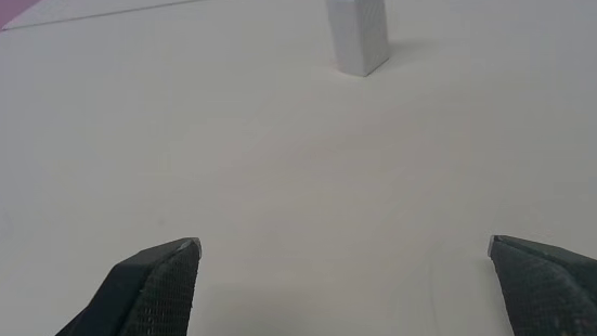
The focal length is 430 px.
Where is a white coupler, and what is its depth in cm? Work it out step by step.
Location: (359, 26)
Endpoints: (331, 30), (386, 25)
Apparent span = sqrt((386 - 331)**2 + (30 - 25)**2) = 55 px
Actual span ~ 2.6 cm
Depth = focal length * actual span / apparent span = 430 * 2.6 / 55 = 20.3 cm
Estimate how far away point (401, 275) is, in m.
0.120
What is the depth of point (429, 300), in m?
0.113
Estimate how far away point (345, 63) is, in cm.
20.7
